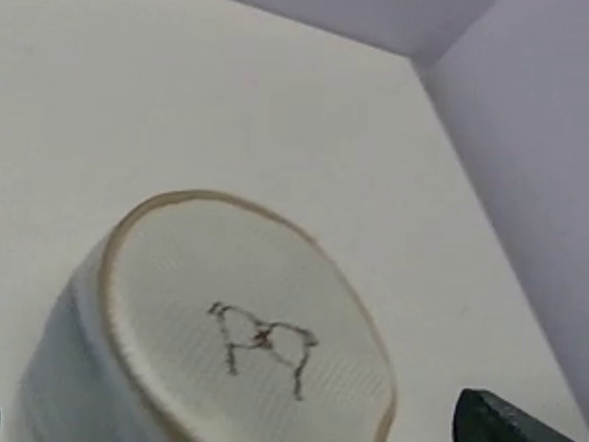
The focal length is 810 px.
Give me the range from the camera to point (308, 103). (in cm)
83.1 cm
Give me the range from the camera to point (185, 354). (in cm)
33.0 cm
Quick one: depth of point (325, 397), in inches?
14.5 in
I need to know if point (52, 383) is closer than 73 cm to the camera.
yes
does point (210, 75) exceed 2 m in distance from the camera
no
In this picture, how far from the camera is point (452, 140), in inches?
40.6 in
